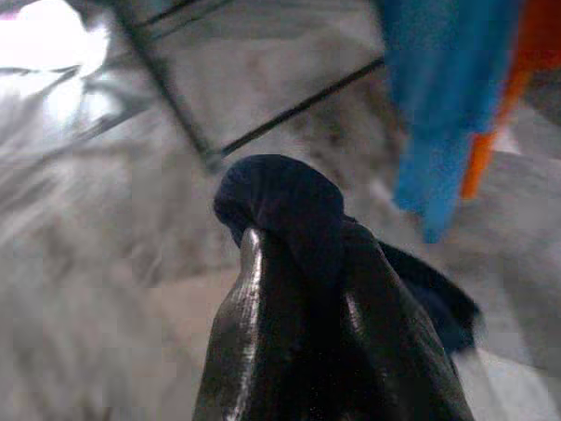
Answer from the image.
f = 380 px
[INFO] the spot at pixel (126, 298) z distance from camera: 82.2 centimeters.
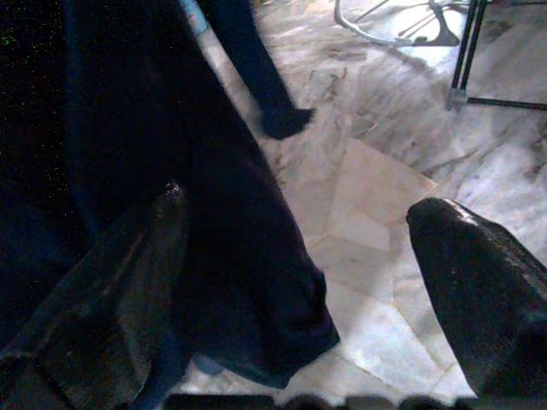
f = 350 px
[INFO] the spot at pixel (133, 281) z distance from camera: 6.5 centimeters.
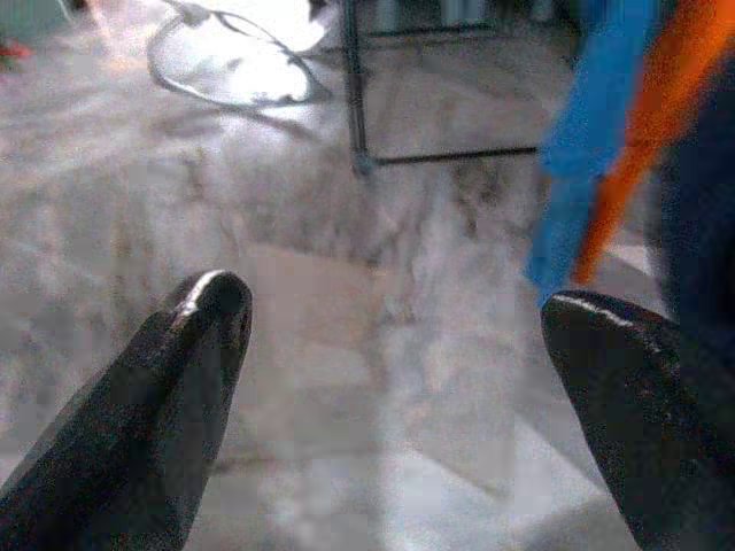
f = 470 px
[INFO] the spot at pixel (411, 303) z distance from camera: 92.2 centimeters.
